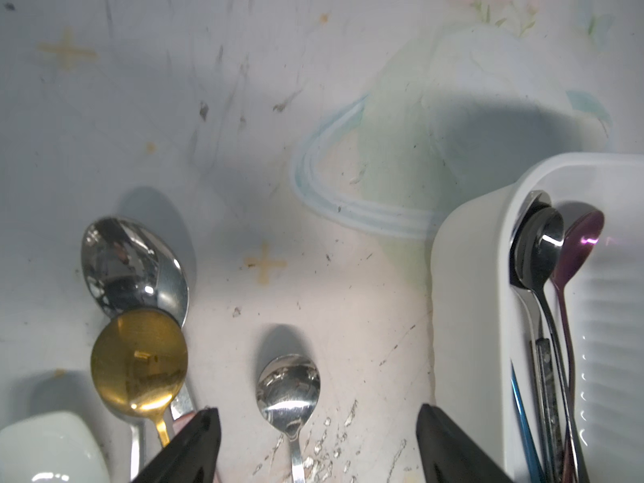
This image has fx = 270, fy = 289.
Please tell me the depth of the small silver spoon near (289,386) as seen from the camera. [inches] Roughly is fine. 5 inches
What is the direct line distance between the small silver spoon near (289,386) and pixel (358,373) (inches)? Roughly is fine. 2 inches
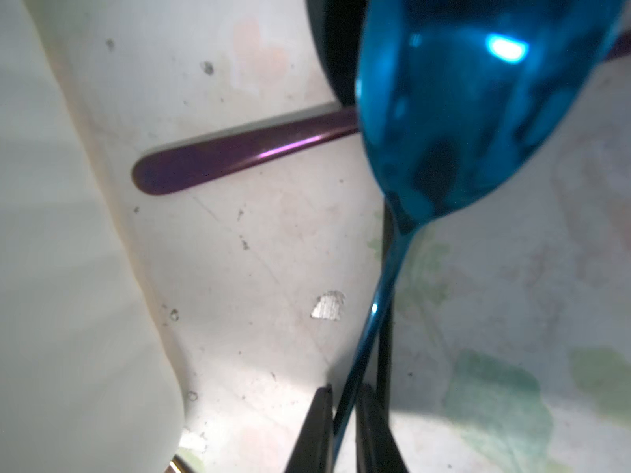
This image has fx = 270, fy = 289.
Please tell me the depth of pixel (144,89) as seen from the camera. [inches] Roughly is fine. 3 inches
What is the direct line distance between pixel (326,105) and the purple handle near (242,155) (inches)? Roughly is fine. 1 inch
